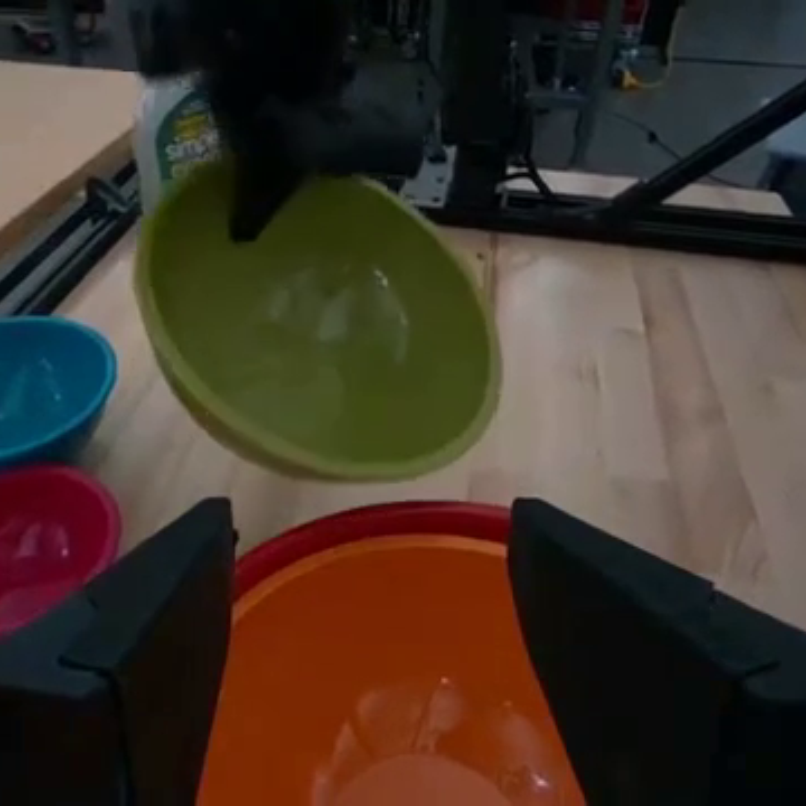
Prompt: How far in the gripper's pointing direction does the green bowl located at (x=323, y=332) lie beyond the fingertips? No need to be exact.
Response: Estimated 28 cm.

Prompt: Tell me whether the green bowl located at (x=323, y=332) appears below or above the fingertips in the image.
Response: The green bowl located at (x=323, y=332) appears above the fingertips in the image.

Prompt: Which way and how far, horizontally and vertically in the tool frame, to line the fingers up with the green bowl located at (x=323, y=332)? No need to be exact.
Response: Shift 1 cm left and 4 cm down.

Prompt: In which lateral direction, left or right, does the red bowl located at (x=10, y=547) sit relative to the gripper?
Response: I'm going with left.

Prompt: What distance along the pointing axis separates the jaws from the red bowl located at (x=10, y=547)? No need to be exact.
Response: Roughly 28 cm.

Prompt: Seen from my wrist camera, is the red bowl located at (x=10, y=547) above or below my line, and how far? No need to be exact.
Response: Should be 17 cm down.

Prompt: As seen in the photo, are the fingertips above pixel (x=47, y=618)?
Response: Yes.

